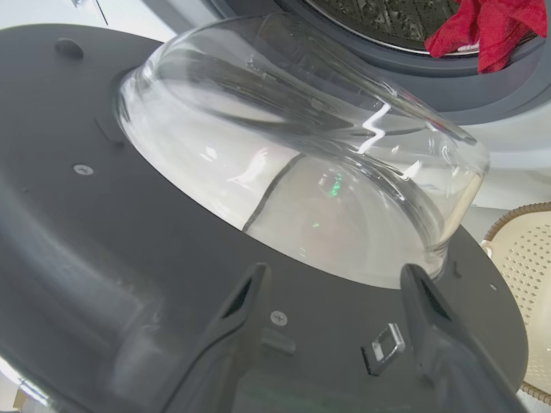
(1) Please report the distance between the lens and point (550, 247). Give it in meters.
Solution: 0.403 m
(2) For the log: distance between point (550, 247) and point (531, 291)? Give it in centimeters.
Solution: 6.9 cm
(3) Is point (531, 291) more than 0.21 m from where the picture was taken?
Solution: Yes
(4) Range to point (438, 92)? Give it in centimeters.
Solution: 36.6 cm
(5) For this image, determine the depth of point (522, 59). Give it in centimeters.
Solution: 29.5 cm
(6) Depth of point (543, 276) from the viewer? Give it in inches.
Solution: 16.5 in
